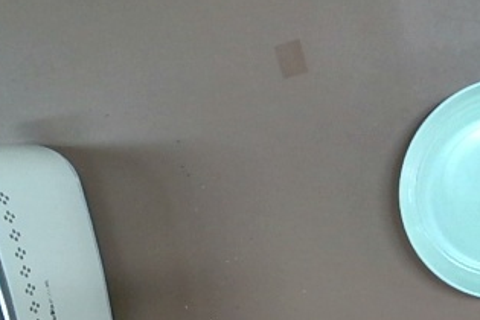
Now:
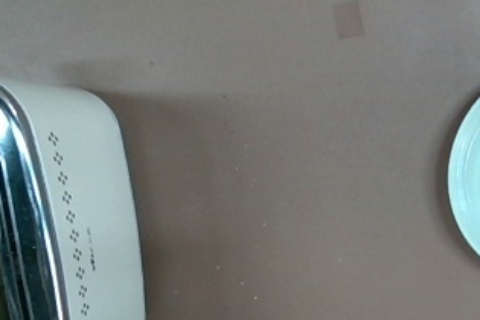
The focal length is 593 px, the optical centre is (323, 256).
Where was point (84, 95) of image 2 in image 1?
[41, 152]
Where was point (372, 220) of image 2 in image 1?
[332, 249]
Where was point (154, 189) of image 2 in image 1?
[118, 236]
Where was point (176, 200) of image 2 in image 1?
[140, 244]
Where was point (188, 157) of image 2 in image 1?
[148, 202]
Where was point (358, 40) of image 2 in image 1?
[303, 77]
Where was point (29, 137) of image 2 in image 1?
out of view
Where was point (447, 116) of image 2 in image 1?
[395, 143]
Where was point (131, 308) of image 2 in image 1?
out of view
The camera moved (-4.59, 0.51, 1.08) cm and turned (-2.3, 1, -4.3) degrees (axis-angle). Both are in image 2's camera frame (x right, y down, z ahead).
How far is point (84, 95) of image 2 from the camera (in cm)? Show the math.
Same point in image 1: (41, 152)
Lens distortion: small
With the camera's turn undone = (41, 152) rotated by (2.3, -1, 4.3) degrees = (35, 105)
Shift in x = 35 − 84 = -49 px
Pixels from centre = 35 − 323 = -288 px
Depth = (focal length × move right − pixels from centre × move ahead) ÷ shift = (593 × (-4.59) − (-288) × 1.08) ÷ (-49) = (-2721.87 − (-311.04)) ÷ (-49) = -2410.83 ÷ (-49) = 49.2 cm
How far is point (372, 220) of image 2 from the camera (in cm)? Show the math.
Same point in image 1: (332, 249)
Lens distortion: small
With the camera's turn undone = (332, 249) rotated by (2.3, -1, 4.3) degrees = (323, 225)
Shift in x = 323 − 372 = -49 px
Pixels from centre = 323 − 323 = 0 px
Depth = (focal length × move right − pixels from centre × move ahead) ÷ shift = (593 × (-4.59) − 0 × 1.08) ÷ (-49) = (-2721.87 − 0) ÷ (-49) = -2721.87 ÷ (-49) = 55.5 cm
